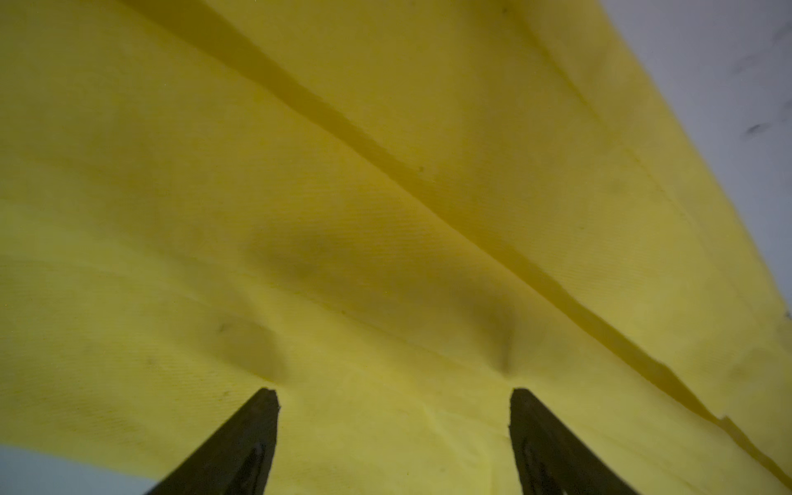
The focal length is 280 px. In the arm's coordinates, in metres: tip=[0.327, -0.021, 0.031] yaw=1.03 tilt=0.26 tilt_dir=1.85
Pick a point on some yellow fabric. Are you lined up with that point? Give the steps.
Yellow fabric: pixel (416, 217)
Spot straight below the gripper: (387, 370)
Gap right in the image ≈ 0.011 m
Gap up in the image ≈ 0.057 m
Image right, in the arm's axes = (cos(yaw), sin(yaw)) = (cos(1.03), sin(1.03)) = (0.515, 0.857)
Image up, in the arm's axes = (-sin(yaw), cos(yaw)) = (-0.857, 0.515)
Move = gap right × image right + gap up × image up = 0.011 × (0.515, 0.857) + 0.057 × (-0.857, 0.515) = (-0.043, 0.039) m
Target = tip + move = (0.327, -0.021) + (-0.043, 0.039) = (0.284, 0.018) m
Distance to move = √((-0.043)² + 0.039²) = 0.058 m
Lined up (within 0.02 m)? 0.058 ≥ 0.02, so no
